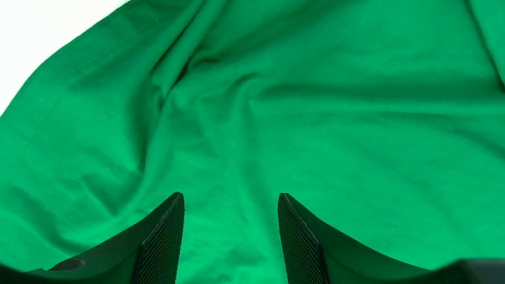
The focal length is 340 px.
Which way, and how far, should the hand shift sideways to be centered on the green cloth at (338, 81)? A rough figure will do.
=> right 69 millimeters
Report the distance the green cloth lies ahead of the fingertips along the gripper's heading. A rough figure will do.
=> 95 millimeters
